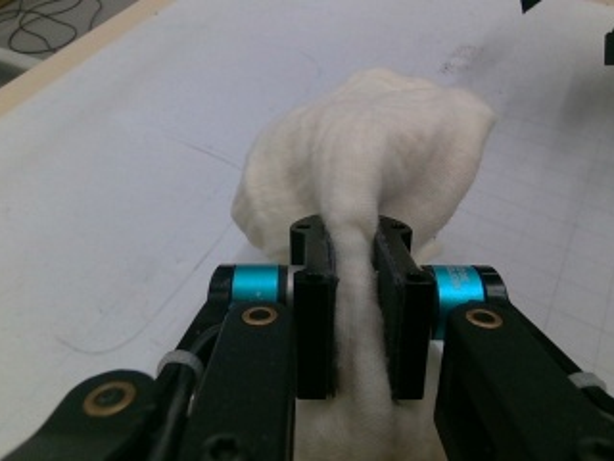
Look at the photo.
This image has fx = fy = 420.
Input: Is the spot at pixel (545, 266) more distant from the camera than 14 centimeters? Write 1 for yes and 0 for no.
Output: 1
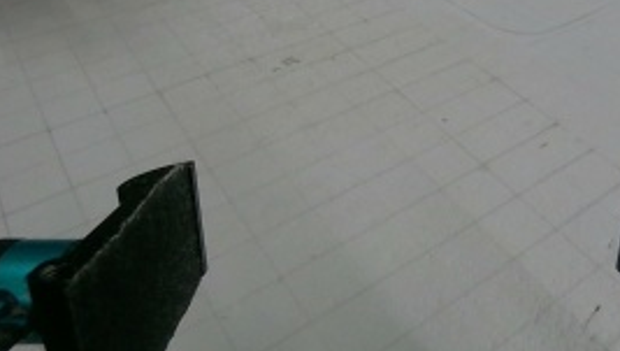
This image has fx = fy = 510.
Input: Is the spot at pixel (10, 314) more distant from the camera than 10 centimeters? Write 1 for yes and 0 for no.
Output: 0
